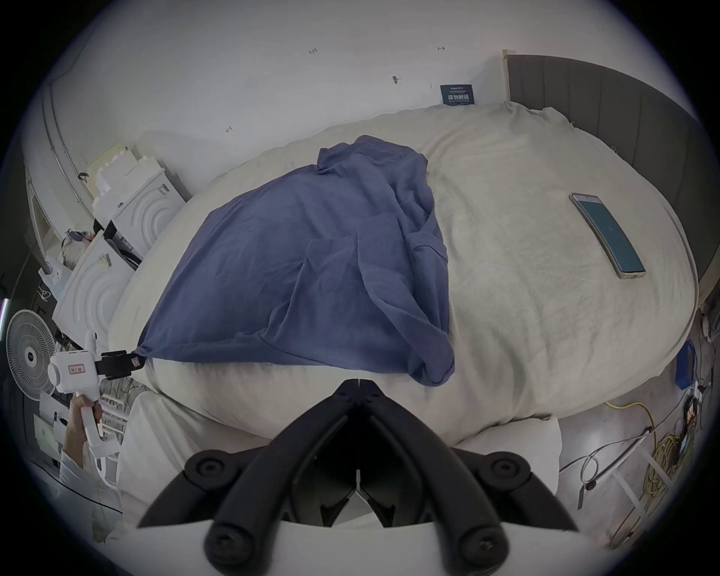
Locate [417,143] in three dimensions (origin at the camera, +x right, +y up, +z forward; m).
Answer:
(0.136, 0.345, 0.421)

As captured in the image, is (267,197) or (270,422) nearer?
(270,422)

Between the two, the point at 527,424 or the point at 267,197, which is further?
the point at 267,197

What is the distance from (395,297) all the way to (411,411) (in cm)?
9.8

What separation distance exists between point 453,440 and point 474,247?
19.5cm

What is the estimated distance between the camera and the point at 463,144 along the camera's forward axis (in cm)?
36.7

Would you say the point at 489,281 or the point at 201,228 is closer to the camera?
the point at 489,281

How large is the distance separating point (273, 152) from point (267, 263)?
2.936ft

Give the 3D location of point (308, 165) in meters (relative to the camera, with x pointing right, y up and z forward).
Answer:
(-0.130, 0.308, 0.471)

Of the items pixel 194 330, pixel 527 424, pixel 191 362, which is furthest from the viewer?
pixel 194 330

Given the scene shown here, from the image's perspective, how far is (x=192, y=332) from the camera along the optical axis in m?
0.268

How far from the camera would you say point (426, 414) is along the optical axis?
0.145 metres

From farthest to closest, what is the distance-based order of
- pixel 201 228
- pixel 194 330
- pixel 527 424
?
1. pixel 201 228
2. pixel 194 330
3. pixel 527 424

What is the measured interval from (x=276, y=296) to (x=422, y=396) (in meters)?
0.203

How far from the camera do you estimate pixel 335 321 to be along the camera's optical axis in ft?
0.683

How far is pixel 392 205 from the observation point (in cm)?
27.6

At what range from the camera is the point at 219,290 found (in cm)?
30.5

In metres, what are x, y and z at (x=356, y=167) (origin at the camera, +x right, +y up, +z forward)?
(-0.006, 0.225, 0.358)

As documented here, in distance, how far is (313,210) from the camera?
34.9 cm

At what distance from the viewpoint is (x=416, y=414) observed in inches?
5.82

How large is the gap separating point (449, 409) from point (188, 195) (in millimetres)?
1960

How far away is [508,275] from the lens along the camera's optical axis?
0.186 meters

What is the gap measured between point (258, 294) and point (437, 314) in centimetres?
22.7
